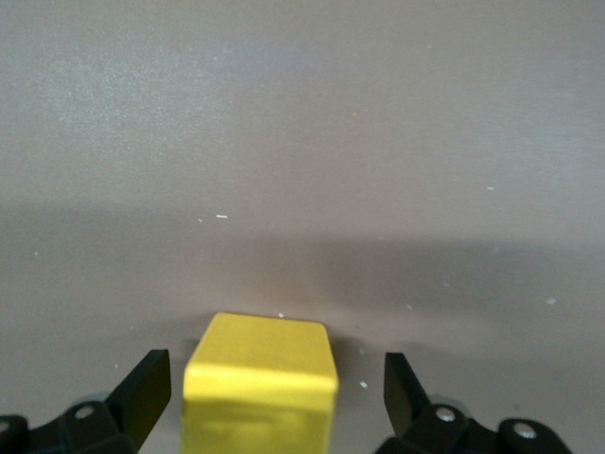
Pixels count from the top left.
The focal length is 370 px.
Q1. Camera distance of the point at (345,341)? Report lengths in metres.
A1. The point at (345,341) sits about 0.168 m away.

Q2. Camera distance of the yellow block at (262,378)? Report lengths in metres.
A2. The yellow block at (262,378) sits about 0.119 m away.

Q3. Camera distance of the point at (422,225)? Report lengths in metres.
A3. The point at (422,225) sits about 0.161 m away.

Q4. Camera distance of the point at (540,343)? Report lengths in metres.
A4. The point at (540,343) sits about 0.168 m away.

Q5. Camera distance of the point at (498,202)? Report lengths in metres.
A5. The point at (498,202) sits about 0.160 m away.

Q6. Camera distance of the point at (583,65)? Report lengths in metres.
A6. The point at (583,65) sits about 0.153 m away.

